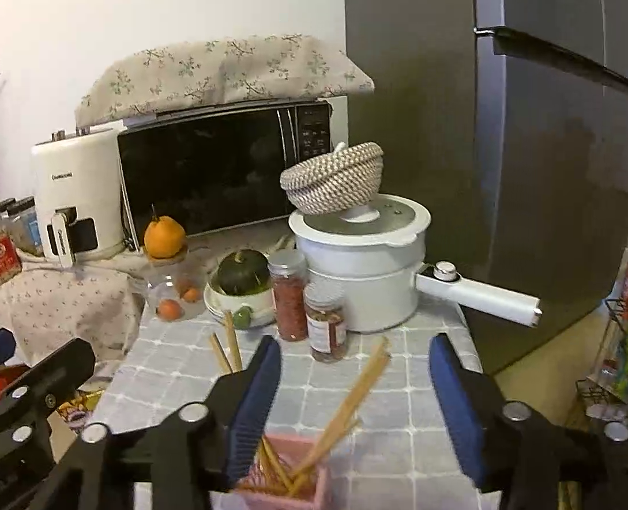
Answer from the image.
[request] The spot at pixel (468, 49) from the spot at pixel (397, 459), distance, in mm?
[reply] Best guess: 654 millimeters.
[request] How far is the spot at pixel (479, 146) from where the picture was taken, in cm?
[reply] Roughly 56.2 centimeters from the viewpoint.
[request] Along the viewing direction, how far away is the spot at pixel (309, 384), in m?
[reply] About 0.490 meters.
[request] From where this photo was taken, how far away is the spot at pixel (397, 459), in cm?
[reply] The depth is 35.9 centimeters.
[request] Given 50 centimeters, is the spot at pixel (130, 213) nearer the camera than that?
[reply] No.
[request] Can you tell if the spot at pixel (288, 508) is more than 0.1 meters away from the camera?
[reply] Yes.
